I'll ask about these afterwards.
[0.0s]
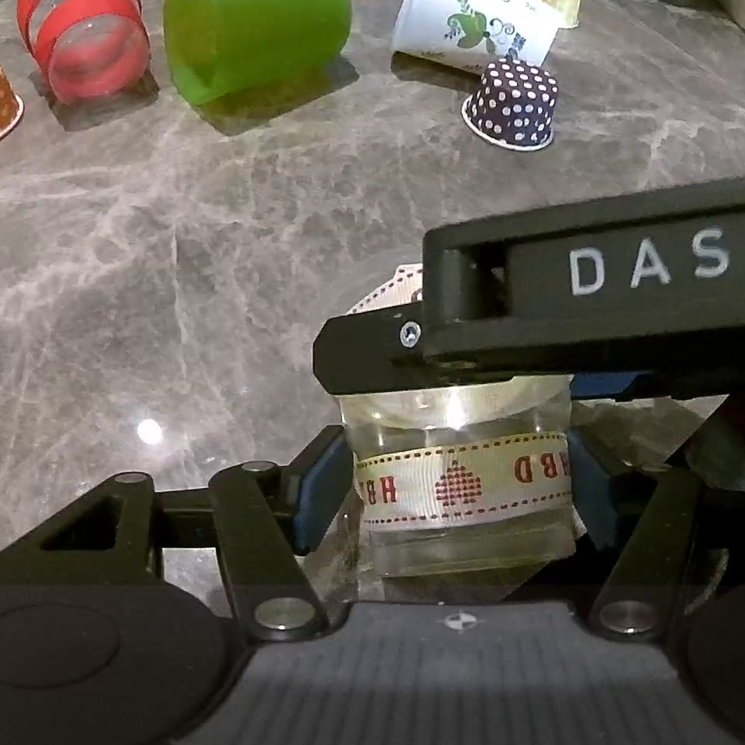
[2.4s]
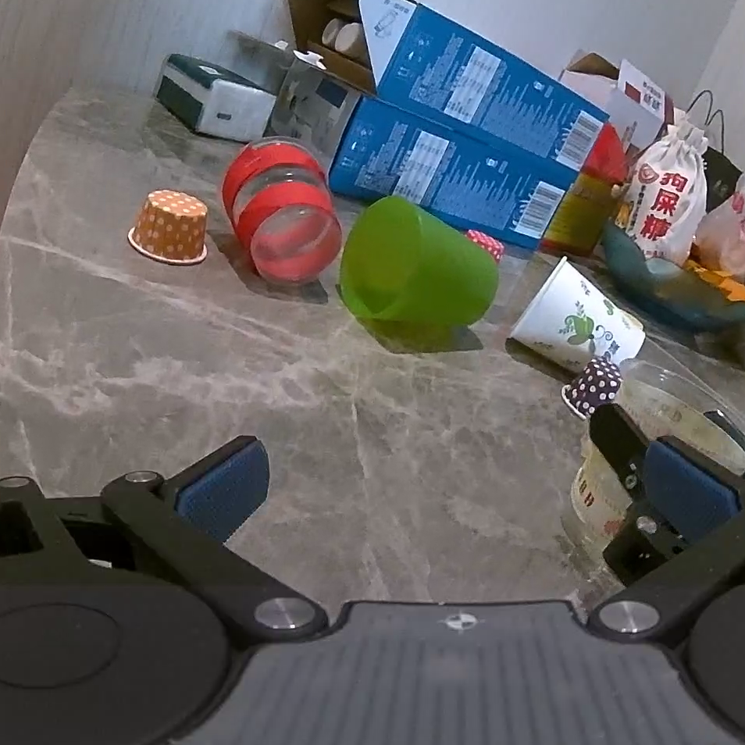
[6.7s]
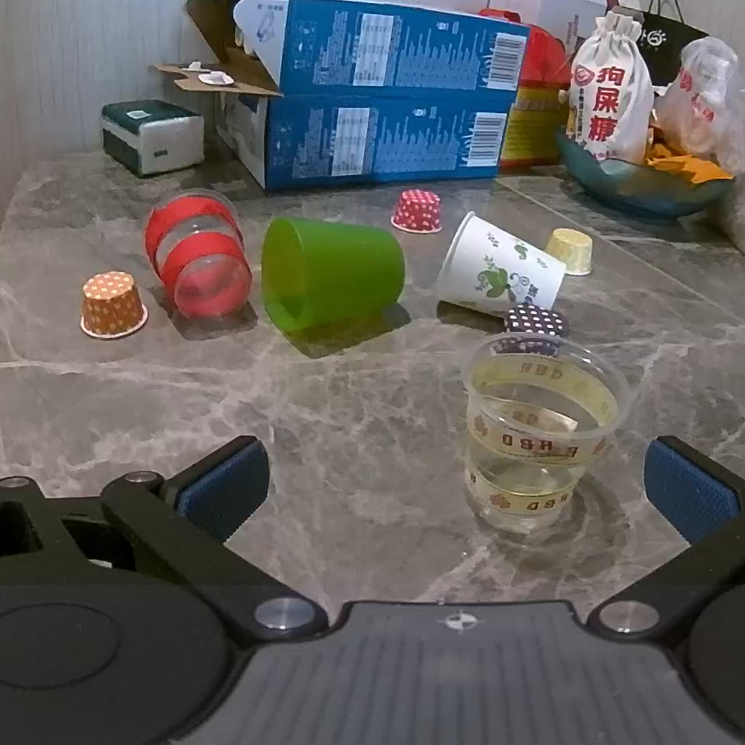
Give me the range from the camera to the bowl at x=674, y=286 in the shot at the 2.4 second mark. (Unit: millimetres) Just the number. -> 649
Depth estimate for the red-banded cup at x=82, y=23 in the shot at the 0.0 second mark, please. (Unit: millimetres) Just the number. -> 201
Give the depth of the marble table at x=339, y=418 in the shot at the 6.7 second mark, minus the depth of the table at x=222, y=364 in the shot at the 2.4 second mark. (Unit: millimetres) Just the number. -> 72
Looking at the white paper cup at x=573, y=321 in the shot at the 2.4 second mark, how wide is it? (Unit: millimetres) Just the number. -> 76
